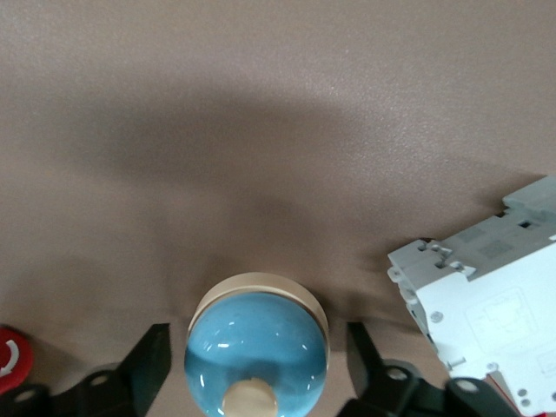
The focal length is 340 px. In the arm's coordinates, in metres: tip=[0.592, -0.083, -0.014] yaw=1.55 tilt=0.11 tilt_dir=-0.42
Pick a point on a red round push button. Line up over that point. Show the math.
Red round push button: pixel (16, 354)
Spot straight below the gripper: (257, 332)
Gap right in the image ≈ -0.108 m
Gap up in the image ≈ 0.000 m
Image right, in the arm's axes = (cos(yaw), sin(yaw)) = (cos(1.55), sin(1.55)) = (0.021, 1.000)
Image up, in the arm's axes = (-sin(yaw), cos(yaw)) = (-1.000, 0.021)
Move = gap right × image right + gap up × image up = -0.108 × (0.021, 1.000) + 0.000 × (-1.000, 0.021) = (-0.002, -0.108) m
New position = tip + move = (0.592, -0.083) + (-0.002, -0.108) = (0.590, -0.191) m
Length of the move = √((-0.002)² + (-0.108)²) = 0.108 m
Lined up to begin with (within 0.02 m)? 0.108 ≥ 0.02, so no
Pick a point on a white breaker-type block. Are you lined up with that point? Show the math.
White breaker-type block: pixel (478, 288)
Spot straight below the gripper: (257, 332)
Gap right in the image ≈ 0.078 m
Gap up in the image ≈ 0.045 m
Image right, in the arm's axes = (cos(yaw), sin(yaw)) = (cos(1.55), sin(1.55)) = (0.021, 1.000)
Image up, in the arm's axes = (-sin(yaw), cos(yaw)) = (-1.000, 0.021)
Move = gap right × image right + gap up × image up = 0.078 × (0.021, 1.000) + 0.045 × (-1.000, 0.021) = (-0.043, 0.079) m
New position = tip + move = (0.592, -0.083) + (-0.043, 0.079) = (0.549, -0.004) m
Length of the move = √((-0.043)² + 0.079²) = 0.090 m
Lined up (within 0.02 m)? 0.090 ≥ 0.02, so no
